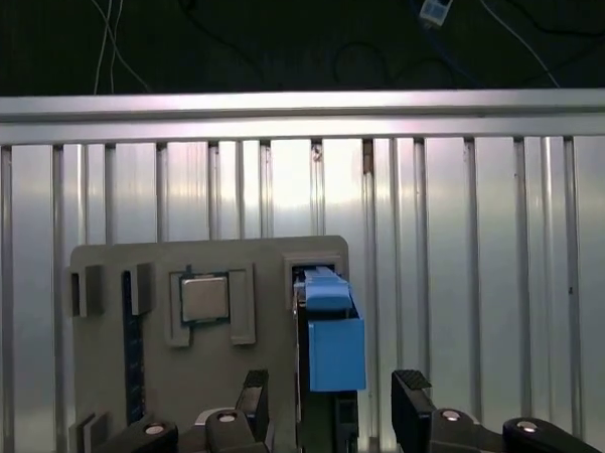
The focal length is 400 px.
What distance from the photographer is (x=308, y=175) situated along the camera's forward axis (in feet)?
1.021

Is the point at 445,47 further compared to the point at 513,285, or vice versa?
the point at 445,47

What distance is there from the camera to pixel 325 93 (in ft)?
1.022

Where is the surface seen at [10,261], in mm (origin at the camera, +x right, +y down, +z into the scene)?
(-226, 27, 308)

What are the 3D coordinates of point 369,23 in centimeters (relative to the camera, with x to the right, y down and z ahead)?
(19.6, -58.8, 115.7)

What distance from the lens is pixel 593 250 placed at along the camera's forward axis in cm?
31.2

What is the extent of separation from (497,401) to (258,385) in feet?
0.835

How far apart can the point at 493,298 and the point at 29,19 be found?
142.7 centimetres

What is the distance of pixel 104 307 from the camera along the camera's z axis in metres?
0.293

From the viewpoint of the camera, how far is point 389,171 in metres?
0.313

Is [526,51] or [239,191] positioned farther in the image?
[526,51]

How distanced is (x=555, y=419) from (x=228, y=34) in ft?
3.851

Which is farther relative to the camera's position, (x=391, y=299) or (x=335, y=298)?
(x=391, y=299)

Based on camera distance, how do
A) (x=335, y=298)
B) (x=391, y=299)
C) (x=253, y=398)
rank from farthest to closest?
(x=391, y=299), (x=335, y=298), (x=253, y=398)

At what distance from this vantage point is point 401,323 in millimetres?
308

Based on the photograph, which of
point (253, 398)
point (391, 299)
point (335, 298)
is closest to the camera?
point (253, 398)

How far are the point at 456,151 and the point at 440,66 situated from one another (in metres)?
0.986

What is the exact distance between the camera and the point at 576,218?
313 millimetres

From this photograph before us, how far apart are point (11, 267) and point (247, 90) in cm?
95.1

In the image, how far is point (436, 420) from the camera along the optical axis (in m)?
0.106

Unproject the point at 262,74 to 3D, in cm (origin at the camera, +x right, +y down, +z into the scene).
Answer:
(-11.6, -43.6, 115.2)

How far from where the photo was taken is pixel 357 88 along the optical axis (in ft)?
3.801

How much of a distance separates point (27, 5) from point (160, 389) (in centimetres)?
134.4
